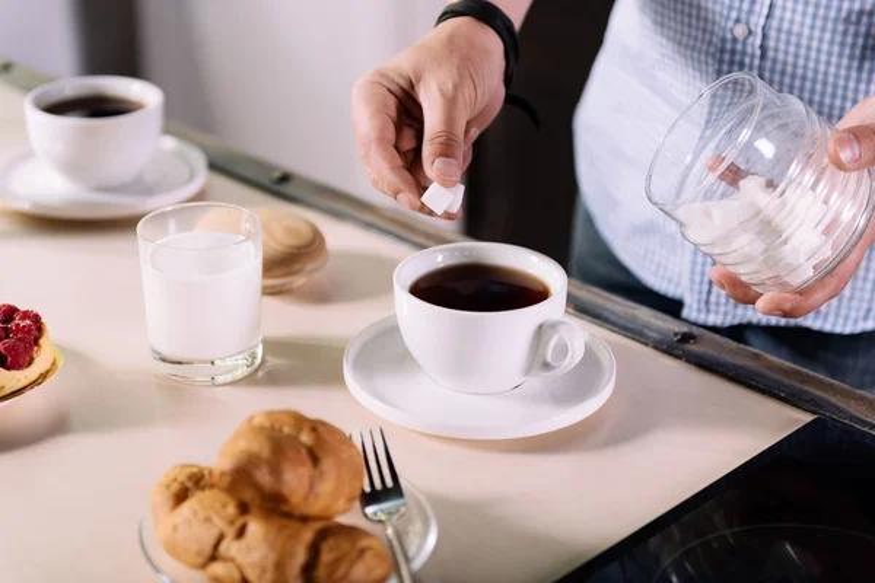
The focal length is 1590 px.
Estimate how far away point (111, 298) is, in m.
0.986
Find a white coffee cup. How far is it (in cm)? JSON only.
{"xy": [487, 333], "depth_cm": 83.4}
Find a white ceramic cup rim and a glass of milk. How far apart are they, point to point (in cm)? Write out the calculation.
White ceramic cup rim: at (481, 245), depth ≈ 91.4 cm
Glass of milk: at (203, 290), depth ≈ 87.2 cm
Gap in the image plane ≈ 15.6 cm
Depth gap = 91.4 − 87.2 = 4.2 cm
Straight-line distance = √(gap in the image plane² + depth gap²) = √(15.6² + 4.2²) = 16.2 cm
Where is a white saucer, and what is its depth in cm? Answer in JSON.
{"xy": [471, 413], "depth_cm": 84.8}
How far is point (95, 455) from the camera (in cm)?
82.1
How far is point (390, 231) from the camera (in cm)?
108.0
